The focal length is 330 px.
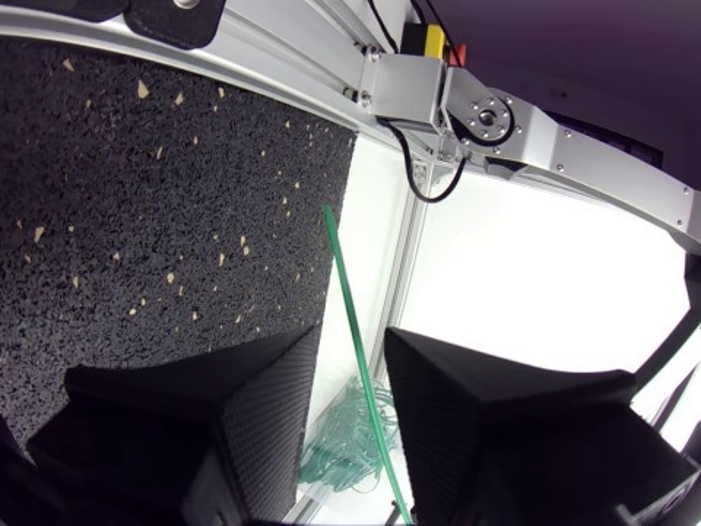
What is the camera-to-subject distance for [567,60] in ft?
5.394

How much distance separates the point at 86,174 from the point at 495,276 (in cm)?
69.4

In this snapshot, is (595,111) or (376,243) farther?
(595,111)

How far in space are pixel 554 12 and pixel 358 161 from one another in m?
1.891

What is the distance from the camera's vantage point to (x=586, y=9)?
39.28 inches

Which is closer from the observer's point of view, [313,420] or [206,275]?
[206,275]

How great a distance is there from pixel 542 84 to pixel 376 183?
255.5 centimetres

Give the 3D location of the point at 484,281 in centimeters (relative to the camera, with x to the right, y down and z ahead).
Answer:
(28.2, 4.1, 66.3)

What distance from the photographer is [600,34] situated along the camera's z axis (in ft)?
3.761

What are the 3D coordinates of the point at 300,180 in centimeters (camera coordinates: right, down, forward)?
(-3.8, -6.2, 24.2)

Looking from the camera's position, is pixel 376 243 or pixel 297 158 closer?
pixel 297 158

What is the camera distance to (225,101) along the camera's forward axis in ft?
0.490

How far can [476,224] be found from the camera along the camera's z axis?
2.120 ft

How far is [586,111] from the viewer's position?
196.7 cm

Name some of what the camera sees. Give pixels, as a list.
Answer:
- tie [361,358]

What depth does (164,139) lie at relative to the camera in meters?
0.124

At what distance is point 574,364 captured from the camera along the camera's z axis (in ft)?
2.019

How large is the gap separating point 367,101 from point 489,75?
2624 millimetres
